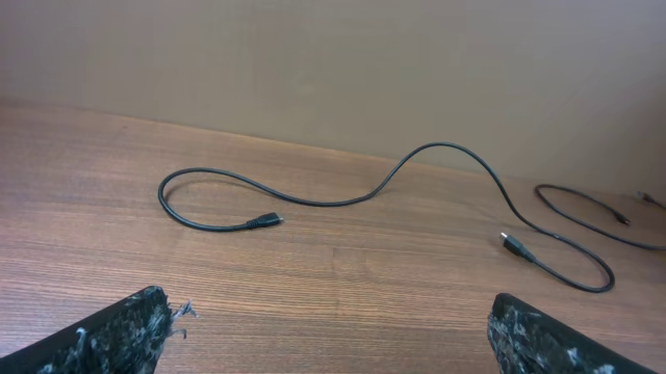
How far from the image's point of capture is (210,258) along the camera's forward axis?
1.094ft

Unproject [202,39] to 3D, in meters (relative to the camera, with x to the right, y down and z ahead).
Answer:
(-0.204, -0.231, 0.522)

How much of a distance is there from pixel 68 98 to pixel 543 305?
2.462 ft

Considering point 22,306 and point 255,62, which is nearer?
point 22,306

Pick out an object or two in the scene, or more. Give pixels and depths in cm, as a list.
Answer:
- plain beige wall [333,52]: 54.8 cm

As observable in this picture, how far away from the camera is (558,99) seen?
62.2cm

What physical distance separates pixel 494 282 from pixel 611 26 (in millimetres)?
500

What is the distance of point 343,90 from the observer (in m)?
0.583

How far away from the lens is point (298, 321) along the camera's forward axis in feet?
0.959

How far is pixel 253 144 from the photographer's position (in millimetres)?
572

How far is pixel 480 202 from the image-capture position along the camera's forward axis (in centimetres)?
57.2

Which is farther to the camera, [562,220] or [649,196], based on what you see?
[649,196]

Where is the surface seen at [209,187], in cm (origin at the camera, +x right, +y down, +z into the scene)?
(-16.1, -0.1, 43.8)

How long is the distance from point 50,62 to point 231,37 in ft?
0.930

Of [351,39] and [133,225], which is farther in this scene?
[351,39]

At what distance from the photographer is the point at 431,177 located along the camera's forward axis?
61.7cm

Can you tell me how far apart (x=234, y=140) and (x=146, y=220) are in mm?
245

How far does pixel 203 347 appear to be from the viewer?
0.836ft
